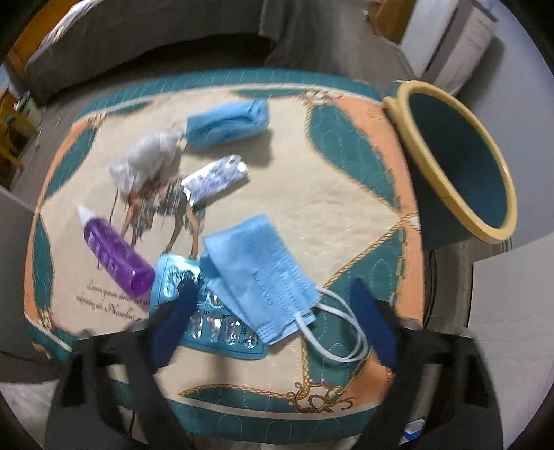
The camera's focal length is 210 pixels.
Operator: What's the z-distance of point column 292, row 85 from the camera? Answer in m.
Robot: 0.21 m
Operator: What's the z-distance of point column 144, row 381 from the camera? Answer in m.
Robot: 0.04 m
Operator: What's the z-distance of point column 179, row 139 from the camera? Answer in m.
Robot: 0.20 m
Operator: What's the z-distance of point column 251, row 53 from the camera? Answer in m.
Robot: 0.62 m
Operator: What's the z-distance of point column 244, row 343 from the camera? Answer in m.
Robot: 0.13 m
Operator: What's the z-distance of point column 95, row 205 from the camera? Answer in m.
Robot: 0.18 m
